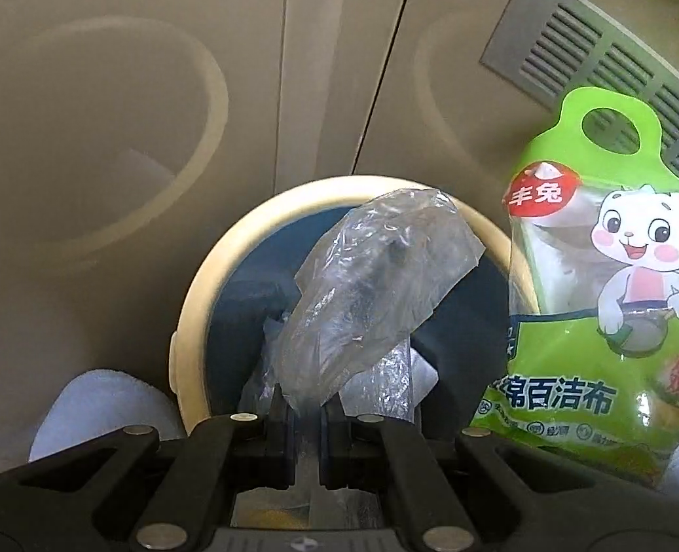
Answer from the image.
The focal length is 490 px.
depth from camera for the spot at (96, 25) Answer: ~145 mm
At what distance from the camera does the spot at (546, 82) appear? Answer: ~266 mm
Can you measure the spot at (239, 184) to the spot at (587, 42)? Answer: ~259 mm
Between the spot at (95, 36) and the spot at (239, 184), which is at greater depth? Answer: the spot at (239, 184)
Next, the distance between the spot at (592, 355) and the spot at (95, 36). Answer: ~220 mm
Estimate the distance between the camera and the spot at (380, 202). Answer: ~171 mm
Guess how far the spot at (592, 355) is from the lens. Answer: ~166 mm
